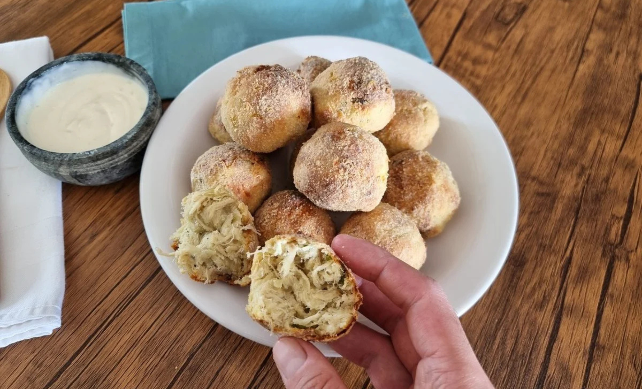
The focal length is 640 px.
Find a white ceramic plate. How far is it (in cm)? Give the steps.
Pixel: (450, 144)
Edges: (142, 164), (515, 182)
Size in pixels = √((515 − 142)² + (182 − 164)²) = 373 px
Actual size ≈ 25.3 cm
Depth = focal length × actual size ÷ size in pixels = 640 × 25.3 ÷ 373 = 43.4 cm
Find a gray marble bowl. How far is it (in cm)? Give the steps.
Pixel: (104, 155)
Edges: (19, 147), (159, 115)
Size in pixels = √((159 − 19)² + (147 − 115)²) = 144 px
Actual size ≈ 9.5 cm
Depth = focal length × actual size ÷ size in pixels = 640 × 9.5 ÷ 144 = 42.2 cm
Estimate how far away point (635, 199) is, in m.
0.464
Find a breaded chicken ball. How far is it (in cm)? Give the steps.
Pixel: (302, 290)
Edges: (254, 257), (353, 324)
Size in pixels = √((353 − 254)² + (324 − 257)²) = 120 px
Actual size ≈ 6.4 cm
Depth = focal length × actual size ÷ size in pixels = 640 × 6.4 ÷ 120 = 34.1 cm
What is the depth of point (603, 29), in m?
0.564
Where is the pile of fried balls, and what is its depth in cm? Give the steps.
Pixel: (331, 155)
Edges: (214, 112), (458, 199)
Size in pixels = √((458 − 214)² + (199 − 112)²) = 259 px
Actual size ≈ 16.2 cm
Depth = focal length × actual size ÷ size in pixels = 640 × 16.2 ÷ 259 = 40.0 cm
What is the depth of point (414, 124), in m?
0.435
